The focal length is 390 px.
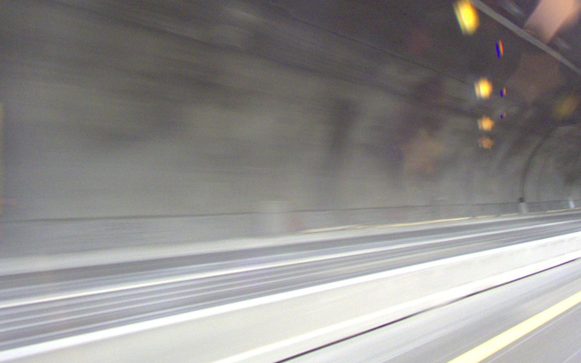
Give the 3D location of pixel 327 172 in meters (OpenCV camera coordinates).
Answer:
(1.35, -0.32, 14.04)

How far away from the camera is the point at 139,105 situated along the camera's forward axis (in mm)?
9660

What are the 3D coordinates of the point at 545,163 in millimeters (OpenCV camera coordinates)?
(17854, -1199, 26408)

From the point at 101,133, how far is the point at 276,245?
497 centimetres

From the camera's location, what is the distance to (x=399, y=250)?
30.7 feet

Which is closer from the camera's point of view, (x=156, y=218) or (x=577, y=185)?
(x=156, y=218)

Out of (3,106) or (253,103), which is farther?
(253,103)

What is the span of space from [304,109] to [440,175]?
370 inches

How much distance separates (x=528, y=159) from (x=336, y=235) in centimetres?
1891

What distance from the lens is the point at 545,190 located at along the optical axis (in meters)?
27.1

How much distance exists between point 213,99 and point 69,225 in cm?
456

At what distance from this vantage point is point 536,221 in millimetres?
18066

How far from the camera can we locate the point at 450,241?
431 inches

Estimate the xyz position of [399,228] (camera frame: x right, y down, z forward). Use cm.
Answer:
(399, 166, 1398)

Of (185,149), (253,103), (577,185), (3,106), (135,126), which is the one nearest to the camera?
(3,106)

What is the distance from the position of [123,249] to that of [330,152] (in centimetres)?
756

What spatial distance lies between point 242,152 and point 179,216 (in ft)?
8.56

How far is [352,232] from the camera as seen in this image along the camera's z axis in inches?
494

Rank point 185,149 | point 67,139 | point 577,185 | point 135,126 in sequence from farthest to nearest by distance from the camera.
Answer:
point 577,185 → point 185,149 → point 135,126 → point 67,139

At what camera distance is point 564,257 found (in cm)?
765

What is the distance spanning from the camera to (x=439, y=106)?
16127mm

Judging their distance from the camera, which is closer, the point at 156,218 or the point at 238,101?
the point at 156,218

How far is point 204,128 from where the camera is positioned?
1087cm
